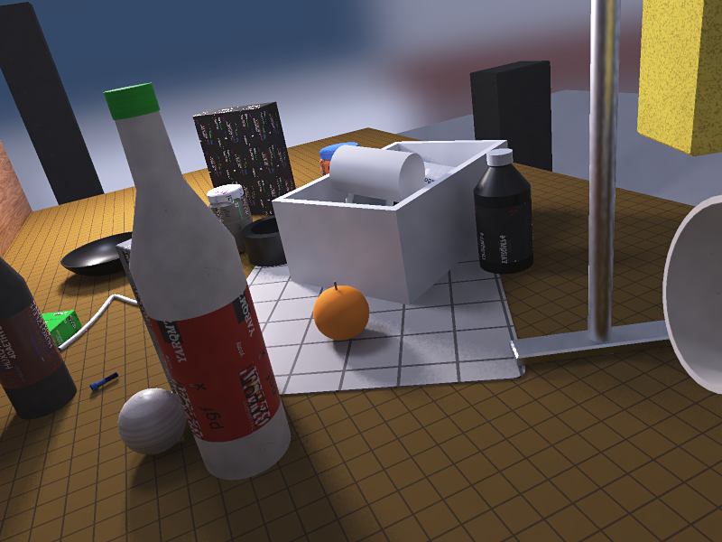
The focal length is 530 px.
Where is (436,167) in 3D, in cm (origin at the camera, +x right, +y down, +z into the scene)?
(11.2, -15.4, 79.6)

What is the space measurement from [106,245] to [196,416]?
698 millimetres

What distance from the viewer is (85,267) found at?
0.867 m

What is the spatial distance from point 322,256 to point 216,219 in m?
0.318

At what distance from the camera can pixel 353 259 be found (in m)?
0.664

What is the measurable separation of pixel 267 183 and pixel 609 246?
0.719 meters

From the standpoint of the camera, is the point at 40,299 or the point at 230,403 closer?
the point at 230,403

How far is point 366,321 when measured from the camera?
58.1 cm

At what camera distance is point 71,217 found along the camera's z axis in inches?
52.84

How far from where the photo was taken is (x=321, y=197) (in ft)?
2.527

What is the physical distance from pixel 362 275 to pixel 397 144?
32.5 cm

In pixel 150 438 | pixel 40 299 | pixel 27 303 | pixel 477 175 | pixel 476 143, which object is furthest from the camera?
pixel 40 299

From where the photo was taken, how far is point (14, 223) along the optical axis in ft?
4.220

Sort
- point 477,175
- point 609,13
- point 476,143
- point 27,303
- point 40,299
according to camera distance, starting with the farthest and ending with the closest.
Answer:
point 40,299 > point 476,143 > point 477,175 > point 27,303 > point 609,13

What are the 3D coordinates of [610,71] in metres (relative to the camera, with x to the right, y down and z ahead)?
(0.183, -0.146, 0.393)

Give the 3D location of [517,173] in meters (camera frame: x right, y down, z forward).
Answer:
(0.186, -0.115, 0.636)

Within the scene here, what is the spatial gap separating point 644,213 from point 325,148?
1.869 ft

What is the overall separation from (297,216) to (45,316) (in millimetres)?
375

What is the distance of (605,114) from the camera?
406mm

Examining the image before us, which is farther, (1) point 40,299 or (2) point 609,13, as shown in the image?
(1) point 40,299

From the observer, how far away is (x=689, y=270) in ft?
0.822

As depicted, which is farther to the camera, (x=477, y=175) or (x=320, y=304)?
(x=477, y=175)

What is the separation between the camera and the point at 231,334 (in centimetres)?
38.7
